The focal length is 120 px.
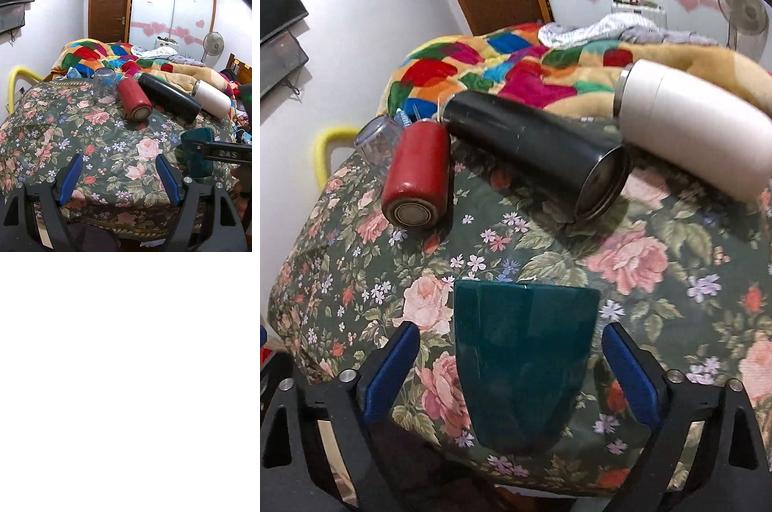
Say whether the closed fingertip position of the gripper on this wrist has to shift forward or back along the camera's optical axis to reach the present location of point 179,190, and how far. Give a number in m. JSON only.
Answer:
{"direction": "back", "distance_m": 0.062}

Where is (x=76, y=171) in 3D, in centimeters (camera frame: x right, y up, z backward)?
(-4.3, -4.1, -9.4)

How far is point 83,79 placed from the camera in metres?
0.525

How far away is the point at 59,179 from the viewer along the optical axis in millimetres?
72

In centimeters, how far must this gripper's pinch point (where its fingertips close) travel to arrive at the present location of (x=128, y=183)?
9.3

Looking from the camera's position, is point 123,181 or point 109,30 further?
point 109,30

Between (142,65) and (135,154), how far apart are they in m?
0.689

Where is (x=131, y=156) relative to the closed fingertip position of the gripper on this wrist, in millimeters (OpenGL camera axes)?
(19, -26, -96)

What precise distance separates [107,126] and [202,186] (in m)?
0.231

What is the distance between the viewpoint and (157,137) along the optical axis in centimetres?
26.0

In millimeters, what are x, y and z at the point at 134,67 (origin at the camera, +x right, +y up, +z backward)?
(51, 326, -608)

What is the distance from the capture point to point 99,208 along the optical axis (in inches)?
10.01

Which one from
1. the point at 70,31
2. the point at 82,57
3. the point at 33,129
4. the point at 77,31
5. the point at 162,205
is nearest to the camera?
the point at 162,205

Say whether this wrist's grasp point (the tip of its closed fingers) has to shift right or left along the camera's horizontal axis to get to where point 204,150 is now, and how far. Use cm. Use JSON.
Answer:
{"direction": "right", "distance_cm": 10.7}

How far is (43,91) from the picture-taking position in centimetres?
48.2

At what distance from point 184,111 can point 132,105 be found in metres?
0.136

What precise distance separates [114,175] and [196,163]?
14.7 centimetres

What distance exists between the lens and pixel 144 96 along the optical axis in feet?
0.853

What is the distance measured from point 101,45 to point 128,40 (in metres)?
1.318

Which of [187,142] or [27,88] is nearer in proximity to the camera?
[187,142]

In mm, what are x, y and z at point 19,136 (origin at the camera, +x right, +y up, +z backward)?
(-333, -35, -262)

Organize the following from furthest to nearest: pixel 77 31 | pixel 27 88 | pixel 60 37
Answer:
pixel 77 31
pixel 60 37
pixel 27 88

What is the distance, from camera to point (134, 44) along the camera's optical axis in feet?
5.803

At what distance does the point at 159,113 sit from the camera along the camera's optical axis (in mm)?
308

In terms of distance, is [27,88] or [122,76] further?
[27,88]

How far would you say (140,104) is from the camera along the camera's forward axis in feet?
0.793

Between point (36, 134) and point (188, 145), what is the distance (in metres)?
0.381
